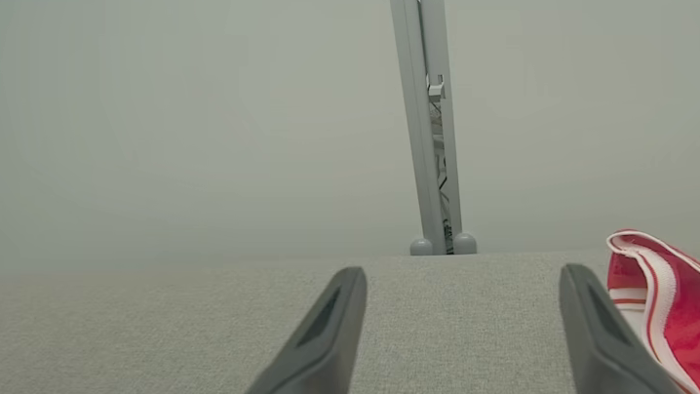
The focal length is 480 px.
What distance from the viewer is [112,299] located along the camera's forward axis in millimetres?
528

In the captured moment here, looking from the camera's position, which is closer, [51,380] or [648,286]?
[648,286]

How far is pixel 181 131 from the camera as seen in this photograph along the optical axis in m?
0.84

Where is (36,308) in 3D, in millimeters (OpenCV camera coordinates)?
(-313, 115, 550)

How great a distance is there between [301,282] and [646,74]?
545mm

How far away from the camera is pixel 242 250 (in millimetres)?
900

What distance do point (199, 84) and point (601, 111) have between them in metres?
0.60

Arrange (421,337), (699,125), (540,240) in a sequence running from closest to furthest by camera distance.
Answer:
1. (421,337)
2. (699,125)
3. (540,240)

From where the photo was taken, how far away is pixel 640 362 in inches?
2.74

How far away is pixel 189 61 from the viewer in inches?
31.39

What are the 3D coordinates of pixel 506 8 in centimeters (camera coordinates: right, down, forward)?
(21.2, -26.0, 65.1)

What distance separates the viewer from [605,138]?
66.8cm

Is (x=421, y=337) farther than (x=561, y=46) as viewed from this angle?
No

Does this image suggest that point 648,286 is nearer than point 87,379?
Yes

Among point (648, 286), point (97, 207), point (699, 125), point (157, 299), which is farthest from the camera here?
point (97, 207)

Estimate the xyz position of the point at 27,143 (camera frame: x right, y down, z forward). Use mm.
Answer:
(-524, -84, 923)

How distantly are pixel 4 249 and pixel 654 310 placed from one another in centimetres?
112.4

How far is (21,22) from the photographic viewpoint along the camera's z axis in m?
0.84

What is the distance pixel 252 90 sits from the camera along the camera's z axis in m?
0.79

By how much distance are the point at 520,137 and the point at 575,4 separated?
19.6 cm

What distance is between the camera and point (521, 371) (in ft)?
0.99

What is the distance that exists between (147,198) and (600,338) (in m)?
0.91

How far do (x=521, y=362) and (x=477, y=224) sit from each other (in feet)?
1.58
